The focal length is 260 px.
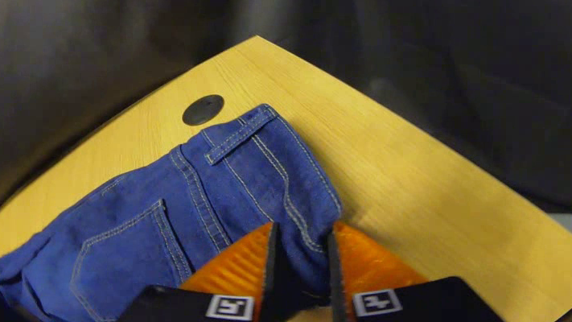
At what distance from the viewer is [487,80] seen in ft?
1.14

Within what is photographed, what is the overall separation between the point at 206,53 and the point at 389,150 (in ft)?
1.16

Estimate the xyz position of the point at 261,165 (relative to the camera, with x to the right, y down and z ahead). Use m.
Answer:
(-0.018, 0.004, 0.190)

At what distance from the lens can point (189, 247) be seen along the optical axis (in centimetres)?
16.4

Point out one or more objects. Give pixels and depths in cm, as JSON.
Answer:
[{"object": "waist", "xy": [260, 174], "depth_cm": 18.6}, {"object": "back pocket", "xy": [123, 254], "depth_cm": 17.1}]

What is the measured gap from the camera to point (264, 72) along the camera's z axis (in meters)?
0.34

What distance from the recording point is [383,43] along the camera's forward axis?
450mm

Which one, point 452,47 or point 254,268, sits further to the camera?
point 452,47

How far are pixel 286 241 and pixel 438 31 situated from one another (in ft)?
1.53

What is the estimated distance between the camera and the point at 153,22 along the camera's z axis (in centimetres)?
30.4

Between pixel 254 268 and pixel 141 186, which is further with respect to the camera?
pixel 141 186

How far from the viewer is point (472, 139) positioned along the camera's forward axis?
0.46m

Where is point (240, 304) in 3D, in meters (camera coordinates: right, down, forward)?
(-0.014, 0.051, 0.067)

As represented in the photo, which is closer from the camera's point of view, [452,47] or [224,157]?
[224,157]

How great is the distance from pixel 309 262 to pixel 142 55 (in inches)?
15.94

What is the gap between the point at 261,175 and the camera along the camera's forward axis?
184 mm

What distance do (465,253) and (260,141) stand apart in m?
0.19

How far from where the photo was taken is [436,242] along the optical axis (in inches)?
6.19
